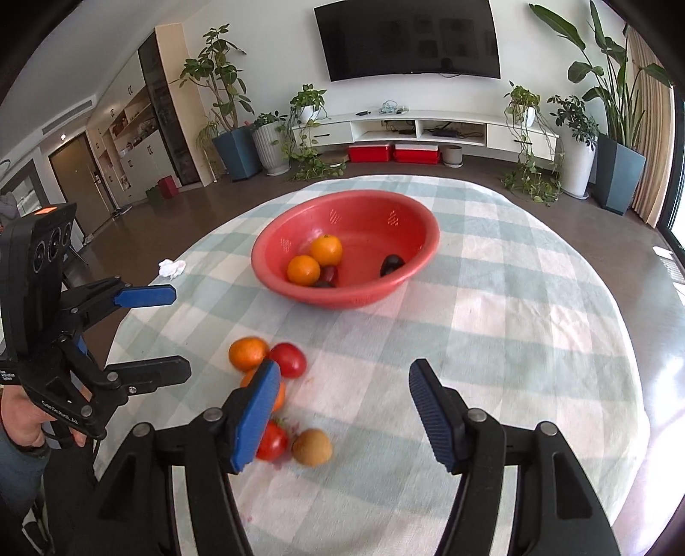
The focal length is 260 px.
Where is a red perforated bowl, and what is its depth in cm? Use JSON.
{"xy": [376, 224], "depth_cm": 32.9}
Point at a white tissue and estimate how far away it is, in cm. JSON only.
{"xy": [170, 269], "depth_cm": 35.9}
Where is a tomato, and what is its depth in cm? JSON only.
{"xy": [274, 441], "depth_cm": 15.8}
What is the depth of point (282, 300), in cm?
28.9
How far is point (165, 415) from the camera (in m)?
0.201
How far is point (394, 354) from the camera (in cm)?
21.6
